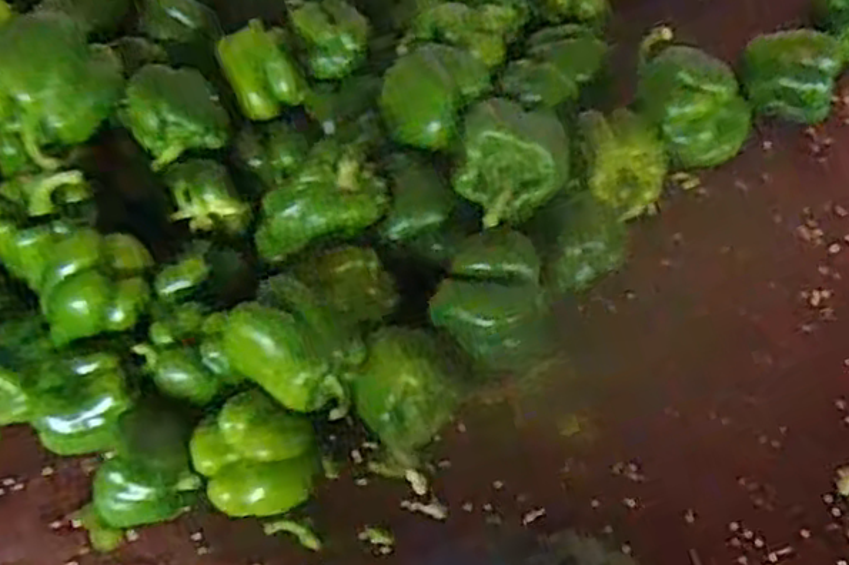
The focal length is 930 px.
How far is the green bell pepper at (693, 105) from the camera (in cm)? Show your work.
Edge pixels: (691, 46), (691, 171)
Real size ≈ 9.8 cm
Apparent size = 171 − 46 = 125 px
Depth = focal length × real size ÷ apparent size = 930 × 9.8 ÷ 125 = 72.9 cm
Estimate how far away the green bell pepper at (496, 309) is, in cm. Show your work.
Edge pixels: (490, 230), (491, 373)
Real size ≈ 9.3 cm
Apparent size = √((491 − 490)² + (373 − 230)²) = 143 px
Depth = focal length × real size ÷ apparent size = 930 × 9.3 ÷ 143 = 60.5 cm
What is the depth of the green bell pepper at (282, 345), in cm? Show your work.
Edge pixels: (232, 308), (348, 410)
Real size ≈ 9.4 cm
Apparent size = √((348 − 232)² + (410 − 308)²) = 154 px
Depth = focal length × real size ÷ apparent size = 930 × 9.4 ÷ 154 = 56.8 cm
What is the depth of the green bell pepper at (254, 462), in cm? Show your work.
Edge pixels: (189, 453), (318, 453)
Real size ≈ 7.8 cm
Apparent size = 318 − 189 = 129 px
Depth = focal length × real size ÷ apparent size = 930 × 7.8 ÷ 129 = 56.2 cm
